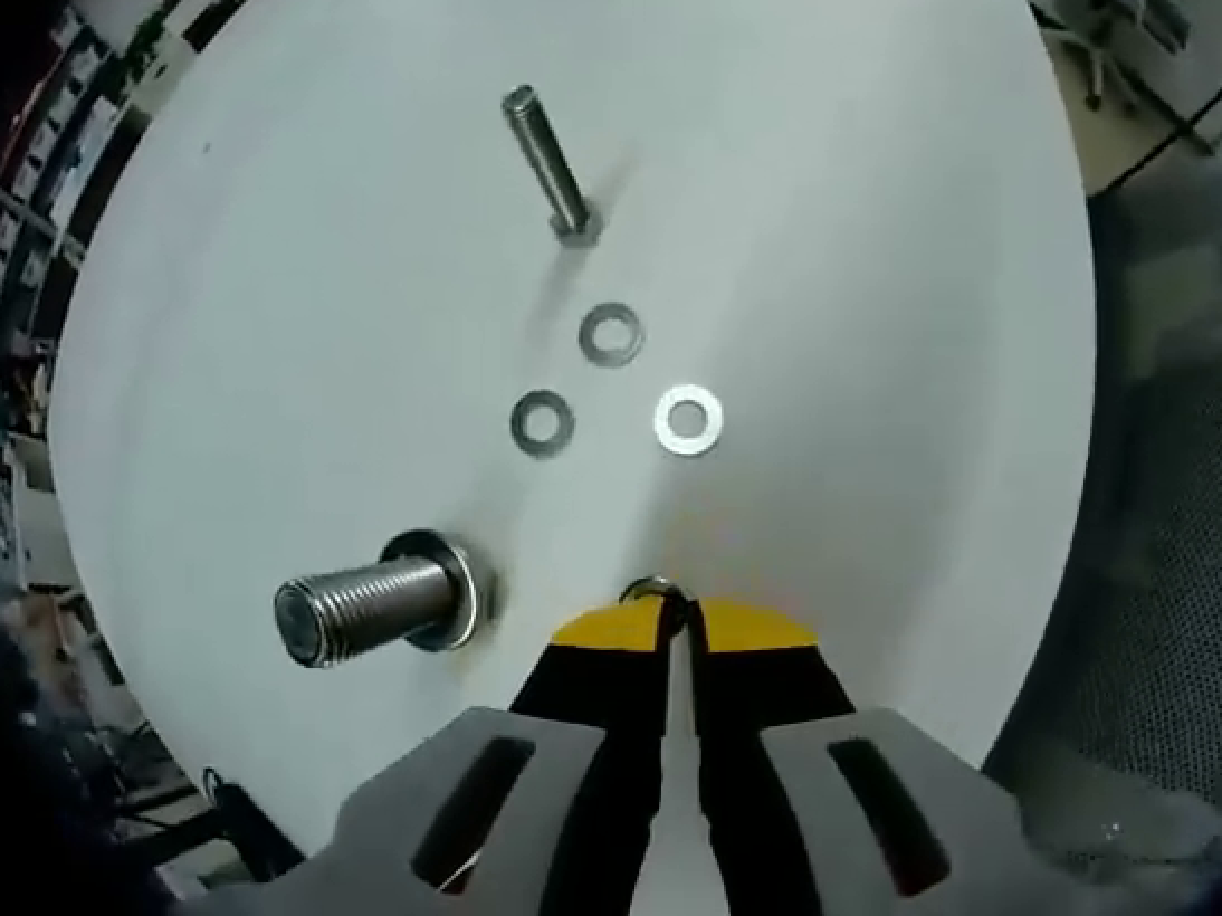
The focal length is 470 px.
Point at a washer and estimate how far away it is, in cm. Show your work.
Pixel: (684, 394)
Edge pixels: (689, 385), (689, 454)
Apparent size = 454 - 385 = 69 px
Actual size ≈ 2.0 cm
Depth = focal length * actual size / apparent size = 470 * 2.0 / 69 = 13.6 cm
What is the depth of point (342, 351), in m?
0.147
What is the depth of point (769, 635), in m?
0.087
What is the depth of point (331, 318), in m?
0.150
